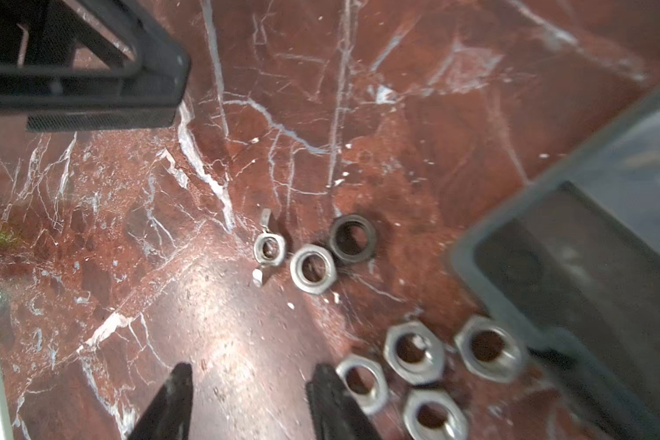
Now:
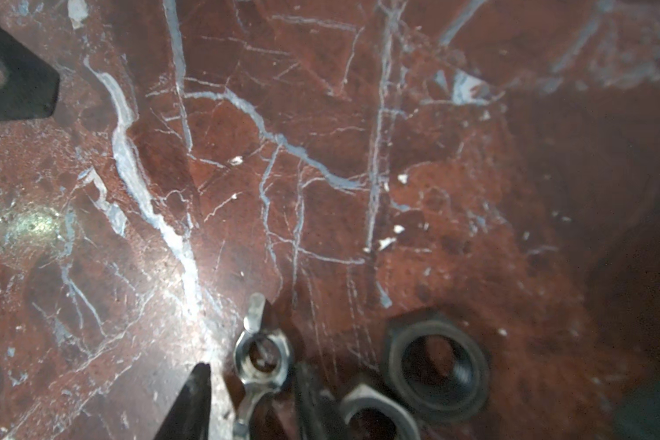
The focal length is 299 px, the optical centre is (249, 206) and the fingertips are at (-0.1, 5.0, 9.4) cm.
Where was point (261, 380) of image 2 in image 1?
[269, 261]
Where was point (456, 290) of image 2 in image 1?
[374, 204]
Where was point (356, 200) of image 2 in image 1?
[322, 159]
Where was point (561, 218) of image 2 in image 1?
[428, 162]
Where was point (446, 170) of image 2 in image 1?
[372, 140]
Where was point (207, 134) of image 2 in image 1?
[237, 125]
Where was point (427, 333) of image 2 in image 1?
[348, 220]
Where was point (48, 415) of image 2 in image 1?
[140, 296]
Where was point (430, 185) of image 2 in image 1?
[363, 149]
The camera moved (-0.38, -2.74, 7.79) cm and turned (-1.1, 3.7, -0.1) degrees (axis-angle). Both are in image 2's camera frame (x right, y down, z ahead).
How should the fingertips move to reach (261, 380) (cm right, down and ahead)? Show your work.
Match in image 1: (269, 261)
Lens distortion: small
Corrected for the turn = (269, 261) rotated by (1.1, -3.7, 0.1) degrees = (250, 255)
Disparity in y = 255 - 380 = -125 px
Pixels from centre = 255 - 206 = 49 px
Depth = (focal length × move down - pixels from centre × move ahead) / disparity = (299 × (-2.74) - 49 × 7.79) / (-125) = (-819.26 - 381.71) / (-125) = -1200.97 / (-125) = 9.6 cm
Right of the camera ≈ 0.4 cm
Down from the camera ≈ 5.2 cm
Offset = (right, down, depth) - fingertips = (0.4, 5.2, 9.6) - (-0.1, 5.0, 9.4) = (0.5, 0.2, 0.2) cm
Would the fingertips close on that exact spot? yes
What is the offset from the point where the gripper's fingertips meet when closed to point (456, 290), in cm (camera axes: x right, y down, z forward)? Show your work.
Match in image 1: (374, 204)
Lens distortion: small
Corrected for the turn = (374, 204) rotated by (1.1, -3.7, 0.1) degrees = (352, 199)
Disparity in x = 352 - 456 = -104 px
Pixels from centre = 352 - 249 = 103 px
Depth = (focal length × move right - pixels from centre × move ahead) / disparity = (299 × (-0.38) - 103 × 7.79) / (-104) = (-113.62 - 802.37) / (-104) = -915.99 / (-104) = 8.8 cm
Right of the camera ≈ 6.1 cm
Down from the camera ≈ 2.3 cm
Offset = (right, down, depth) - fingertips = (6.1, 2.3, 8.8) - (-0.1, 5.0, 9.4) = (6.2, -2.7, -0.6) cm
Would the fingertips close on that exact spot? no
